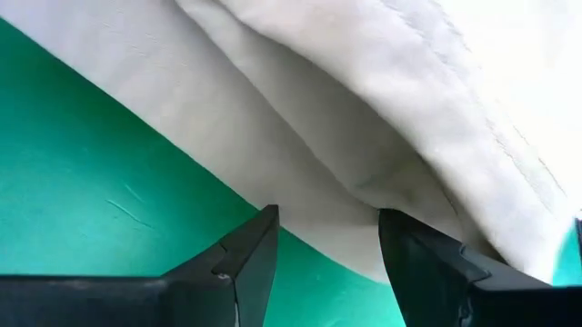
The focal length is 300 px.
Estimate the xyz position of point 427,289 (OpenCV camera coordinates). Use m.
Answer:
(0.032, 0.029, 0.070)

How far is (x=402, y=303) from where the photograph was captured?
0.277 ft

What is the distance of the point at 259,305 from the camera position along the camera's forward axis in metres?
0.077

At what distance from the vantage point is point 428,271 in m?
0.069

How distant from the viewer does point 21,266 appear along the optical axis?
0.111 meters

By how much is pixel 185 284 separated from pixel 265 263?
1.71 inches

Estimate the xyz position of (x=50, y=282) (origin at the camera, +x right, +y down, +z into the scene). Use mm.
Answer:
(-30, 14, 36)

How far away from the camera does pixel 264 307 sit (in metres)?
0.081

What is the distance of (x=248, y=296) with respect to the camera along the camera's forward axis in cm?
6.7

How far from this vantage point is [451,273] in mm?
61

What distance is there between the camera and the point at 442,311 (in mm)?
64

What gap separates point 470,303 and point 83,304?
0.063 meters

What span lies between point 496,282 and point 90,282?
2.59 inches

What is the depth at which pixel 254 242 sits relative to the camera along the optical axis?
0.238 feet

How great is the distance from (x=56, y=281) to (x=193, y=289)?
1.6 centimetres

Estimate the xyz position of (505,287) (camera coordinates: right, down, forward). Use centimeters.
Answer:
(3.8, 2.2, 5.2)
